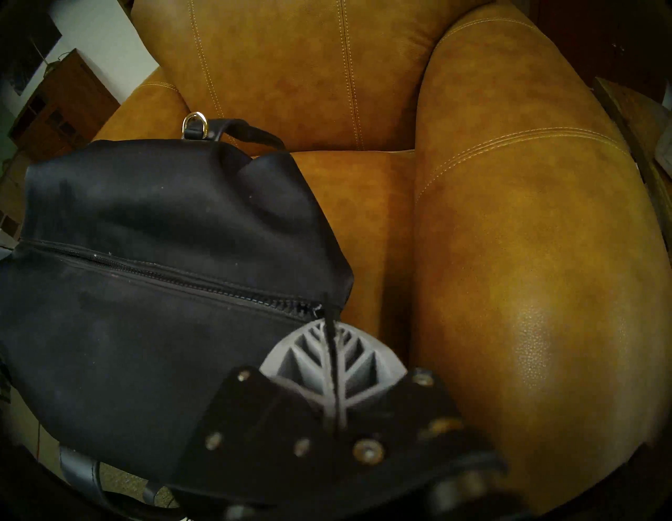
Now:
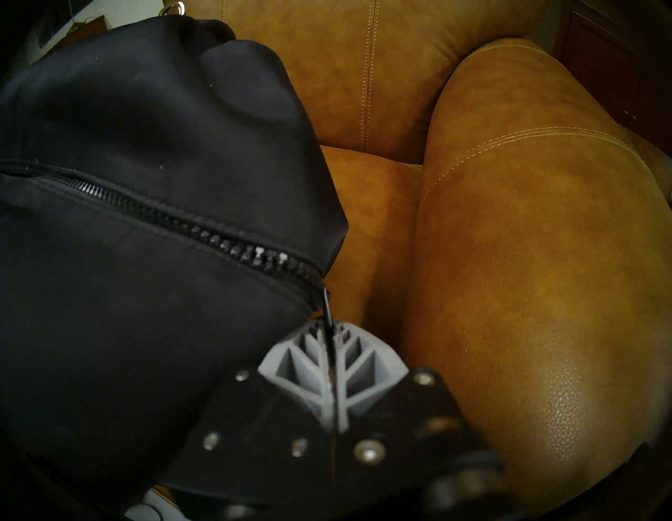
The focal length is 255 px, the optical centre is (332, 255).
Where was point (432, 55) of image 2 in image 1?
[407, 47]
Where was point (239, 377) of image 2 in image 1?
on the gripper
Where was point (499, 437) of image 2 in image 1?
[472, 397]
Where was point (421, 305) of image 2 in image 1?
[421, 301]
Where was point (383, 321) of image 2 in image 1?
[397, 309]
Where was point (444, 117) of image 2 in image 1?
[426, 115]
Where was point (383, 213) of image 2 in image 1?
[386, 213]
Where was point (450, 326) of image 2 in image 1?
[439, 320]
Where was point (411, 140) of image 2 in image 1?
[402, 129]
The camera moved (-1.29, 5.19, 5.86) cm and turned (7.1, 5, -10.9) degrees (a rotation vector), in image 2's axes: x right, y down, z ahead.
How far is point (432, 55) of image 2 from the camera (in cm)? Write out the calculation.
Same point in image 1: (407, 47)
Lens distortion: too large to triangulate
Depth ≈ 35.3 cm
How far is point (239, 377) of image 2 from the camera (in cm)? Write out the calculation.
Same point in image 1: it moves with the camera, so can't triangulate
Depth ≈ 7.8 cm
